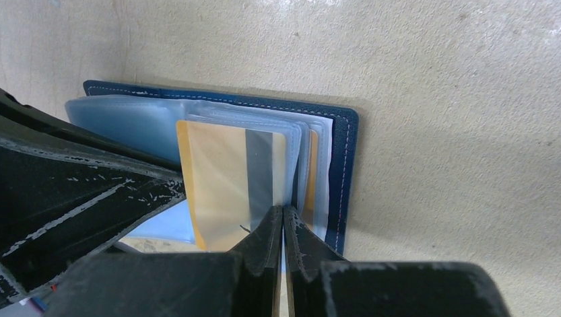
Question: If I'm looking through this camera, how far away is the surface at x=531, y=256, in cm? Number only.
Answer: 12.1

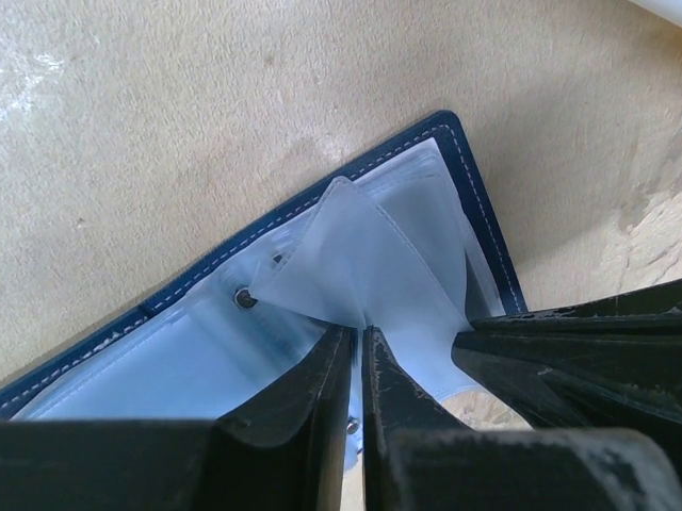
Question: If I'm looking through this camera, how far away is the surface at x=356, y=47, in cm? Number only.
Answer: 11.9

